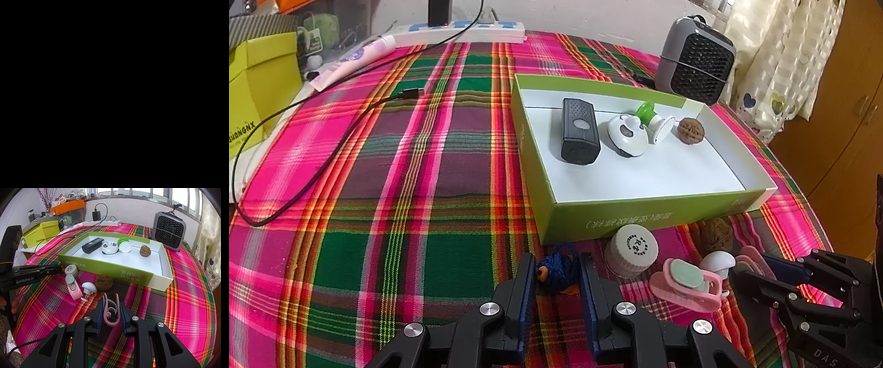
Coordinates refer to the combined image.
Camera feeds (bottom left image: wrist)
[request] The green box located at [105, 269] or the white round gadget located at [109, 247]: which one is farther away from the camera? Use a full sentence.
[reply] Of the green box located at [105, 269] and the white round gadget located at [109, 247], the one sitting further away is the white round gadget.
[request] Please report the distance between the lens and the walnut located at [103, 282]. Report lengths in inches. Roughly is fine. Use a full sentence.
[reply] The depth of the walnut located at [103, 282] is 5 in.
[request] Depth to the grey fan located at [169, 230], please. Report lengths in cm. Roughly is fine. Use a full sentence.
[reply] Seen from the camera, the grey fan located at [169, 230] lies at a depth of 19 cm.
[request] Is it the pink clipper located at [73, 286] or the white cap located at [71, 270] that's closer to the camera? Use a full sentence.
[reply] Comparing how far the pink clipper located at [73, 286] and the white cap located at [71, 270] are from the camera, the nearer is the pink clipper.
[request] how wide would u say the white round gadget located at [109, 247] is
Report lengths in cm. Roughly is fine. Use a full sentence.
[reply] The width across the white round gadget located at [109, 247] works out to 4 cm.
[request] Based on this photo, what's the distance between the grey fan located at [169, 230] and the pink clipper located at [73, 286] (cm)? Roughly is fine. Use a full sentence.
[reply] In the real scene, the grey fan located at [169, 230] and the pink clipper located at [73, 286] are separated by 31 cm, point to point.
